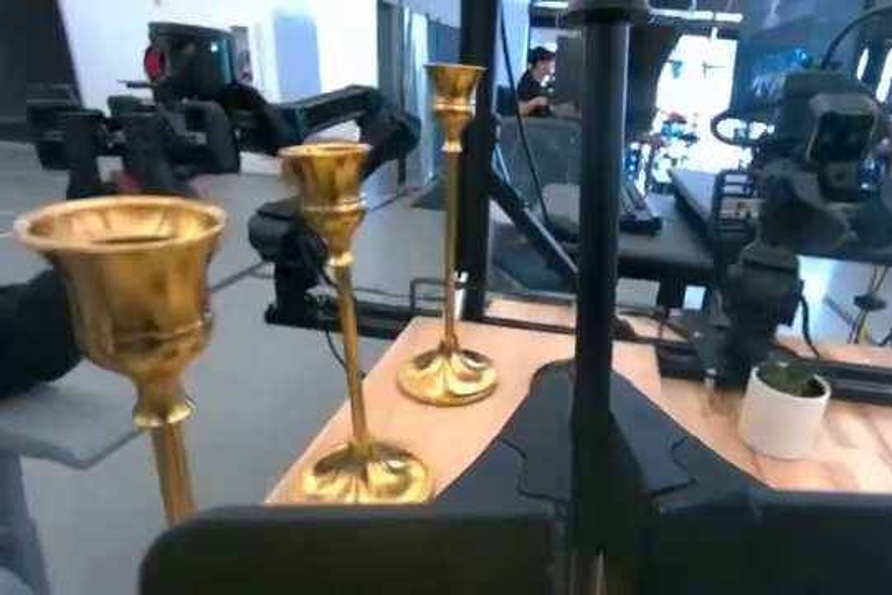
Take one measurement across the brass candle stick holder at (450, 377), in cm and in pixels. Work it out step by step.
True span ≈ 19.5 cm
Opposite edges: (448, 65), (448, 405)
Span in the image = 405 - 65 = 340 px
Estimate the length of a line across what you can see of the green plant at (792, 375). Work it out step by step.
True span ≈ 6.5 cm
Opposite edges: (759, 366), (821, 383)
Span in the image = √((821 - 759)² + (383 - 366)²) = 64 px
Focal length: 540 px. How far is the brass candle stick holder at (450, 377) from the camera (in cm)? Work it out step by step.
Depth = focal length · true span / span in the image = 540 · 19.5 / 340 = 31.0 cm
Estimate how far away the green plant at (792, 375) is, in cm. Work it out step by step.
Depth = focal length · true span / span in the image = 540 · 6.5 / 64 = 54.8 cm
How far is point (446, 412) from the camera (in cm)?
32.6
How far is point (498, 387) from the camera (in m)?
0.357
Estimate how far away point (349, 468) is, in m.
0.253
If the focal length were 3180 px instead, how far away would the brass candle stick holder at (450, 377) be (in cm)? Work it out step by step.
Depth = focal length · true span / span in the image = 3180 · 19.5 / 340 = 182.4 cm
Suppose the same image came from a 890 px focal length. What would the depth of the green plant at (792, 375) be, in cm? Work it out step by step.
Depth = focal length · true span / span in the image = 890 · 6.5 / 64 = 90.4 cm
